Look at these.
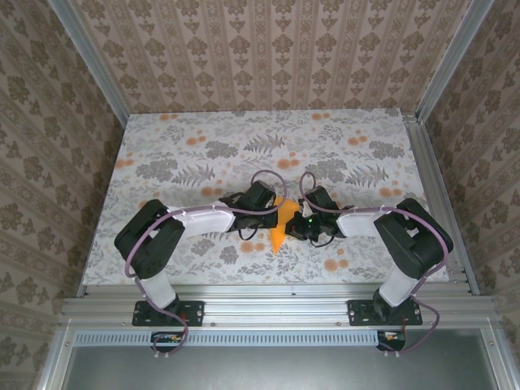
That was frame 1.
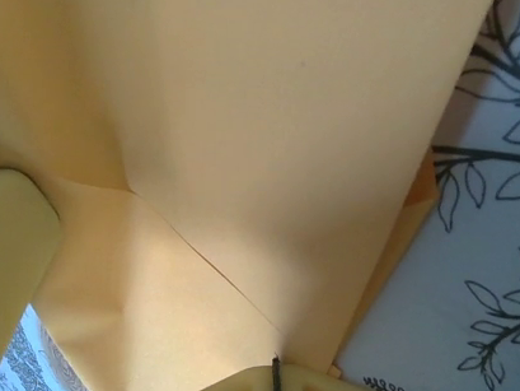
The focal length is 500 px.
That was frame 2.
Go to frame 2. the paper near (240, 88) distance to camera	7cm
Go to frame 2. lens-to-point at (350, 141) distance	6cm
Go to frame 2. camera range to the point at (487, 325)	6cm
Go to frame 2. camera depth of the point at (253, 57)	7cm
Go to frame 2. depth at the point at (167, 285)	10cm
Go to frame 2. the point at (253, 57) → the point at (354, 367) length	5cm
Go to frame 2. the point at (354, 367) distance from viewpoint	8cm
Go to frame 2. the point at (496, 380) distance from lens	6cm
